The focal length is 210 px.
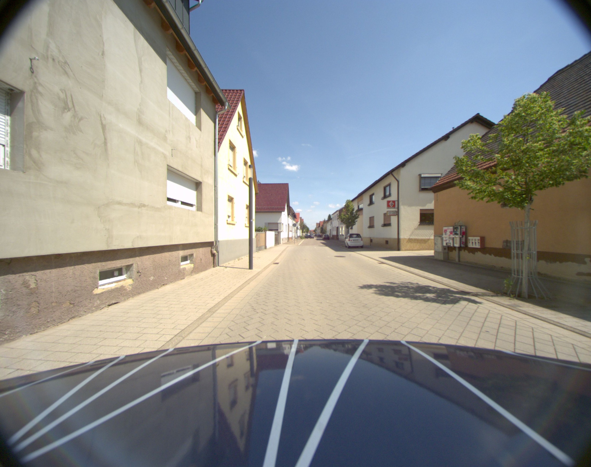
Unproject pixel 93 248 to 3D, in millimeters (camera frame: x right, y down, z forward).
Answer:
(-3653, 229, 3739)

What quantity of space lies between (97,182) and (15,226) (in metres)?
1.39

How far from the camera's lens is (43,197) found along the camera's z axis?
3.02 m

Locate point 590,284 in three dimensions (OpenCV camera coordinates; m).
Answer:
(8.13, 1.35, 5.74)

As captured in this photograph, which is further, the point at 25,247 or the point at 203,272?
the point at 203,272

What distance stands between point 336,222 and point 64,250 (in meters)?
54.1

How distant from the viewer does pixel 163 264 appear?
580cm

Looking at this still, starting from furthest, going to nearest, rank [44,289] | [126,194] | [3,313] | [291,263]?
1. [291,263]
2. [126,194]
3. [44,289]
4. [3,313]

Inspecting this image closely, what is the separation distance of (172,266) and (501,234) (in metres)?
12.1

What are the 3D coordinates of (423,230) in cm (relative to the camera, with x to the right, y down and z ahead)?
(1045, -42, 1708)

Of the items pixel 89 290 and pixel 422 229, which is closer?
pixel 89 290

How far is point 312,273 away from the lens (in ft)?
28.0

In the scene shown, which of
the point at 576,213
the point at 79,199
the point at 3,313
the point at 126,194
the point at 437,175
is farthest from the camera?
the point at 437,175

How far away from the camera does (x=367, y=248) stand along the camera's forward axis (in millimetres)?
20460

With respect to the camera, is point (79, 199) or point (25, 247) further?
point (79, 199)

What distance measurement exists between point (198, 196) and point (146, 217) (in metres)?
2.73

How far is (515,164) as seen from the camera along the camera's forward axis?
14.6 feet

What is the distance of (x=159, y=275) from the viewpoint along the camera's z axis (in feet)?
18.5

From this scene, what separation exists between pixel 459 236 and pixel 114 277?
43.2 ft

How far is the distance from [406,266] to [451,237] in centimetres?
300

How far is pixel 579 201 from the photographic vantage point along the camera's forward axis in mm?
5939

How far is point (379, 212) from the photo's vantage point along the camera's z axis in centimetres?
2246

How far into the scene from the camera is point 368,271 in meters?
8.95
